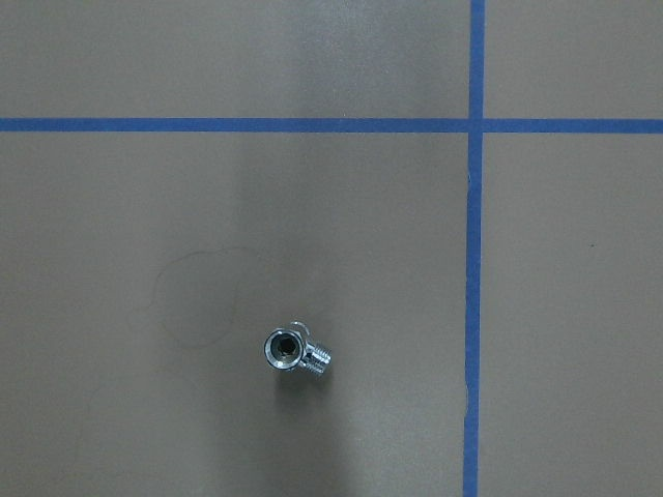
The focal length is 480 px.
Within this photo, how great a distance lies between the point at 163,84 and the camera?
14.01 inches

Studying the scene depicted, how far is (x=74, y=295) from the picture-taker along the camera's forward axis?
0.356 m

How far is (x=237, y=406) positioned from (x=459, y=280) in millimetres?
186

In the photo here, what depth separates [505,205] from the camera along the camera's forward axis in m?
0.343

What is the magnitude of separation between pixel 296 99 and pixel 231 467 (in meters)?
0.274

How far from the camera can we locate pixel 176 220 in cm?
35.4

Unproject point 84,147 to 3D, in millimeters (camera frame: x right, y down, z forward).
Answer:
(-185, -75, 358)

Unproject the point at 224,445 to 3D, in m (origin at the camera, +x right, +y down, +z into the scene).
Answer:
(-0.079, 0.146, 0.350)

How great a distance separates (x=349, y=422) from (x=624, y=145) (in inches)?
11.02

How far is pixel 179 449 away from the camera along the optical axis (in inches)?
13.83

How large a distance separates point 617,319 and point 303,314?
0.224 meters

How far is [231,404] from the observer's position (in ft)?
1.148

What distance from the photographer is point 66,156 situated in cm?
35.8

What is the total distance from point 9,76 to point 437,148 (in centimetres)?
32.7

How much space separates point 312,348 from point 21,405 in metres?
0.233

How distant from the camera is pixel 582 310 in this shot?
339mm

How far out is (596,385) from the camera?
0.338 metres

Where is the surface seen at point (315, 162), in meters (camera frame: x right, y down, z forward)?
(-0.012, -0.062, 0.350)
